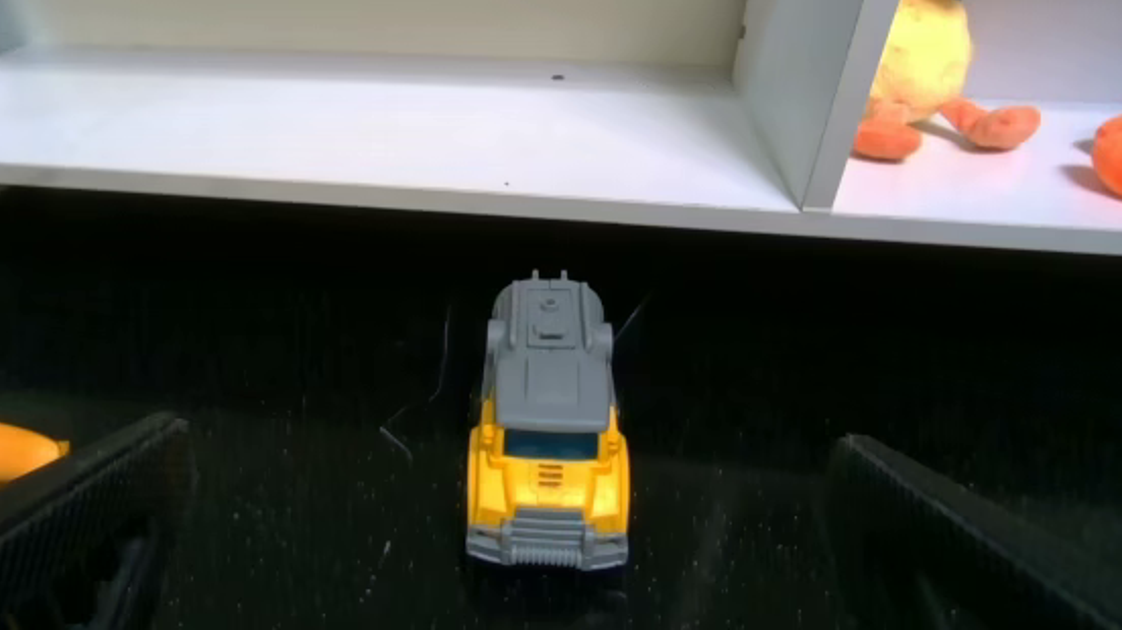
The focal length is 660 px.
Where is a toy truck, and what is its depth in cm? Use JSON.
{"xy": [549, 448], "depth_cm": 22.2}
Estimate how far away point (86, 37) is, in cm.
50.1
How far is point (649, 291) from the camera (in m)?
0.392
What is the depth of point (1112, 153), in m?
0.299
